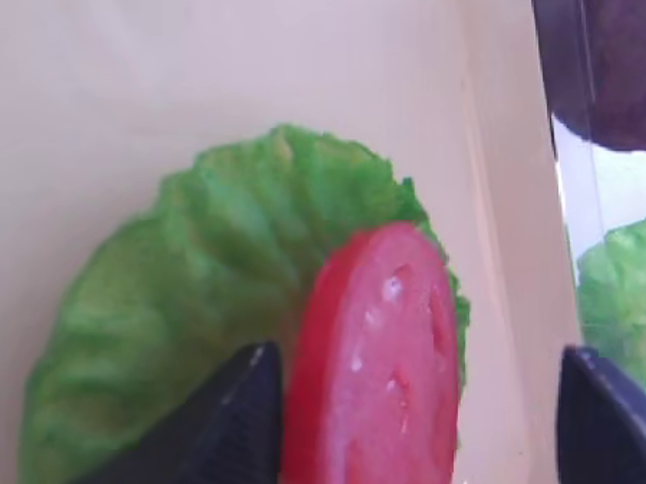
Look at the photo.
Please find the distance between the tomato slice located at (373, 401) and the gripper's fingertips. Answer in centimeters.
1.5
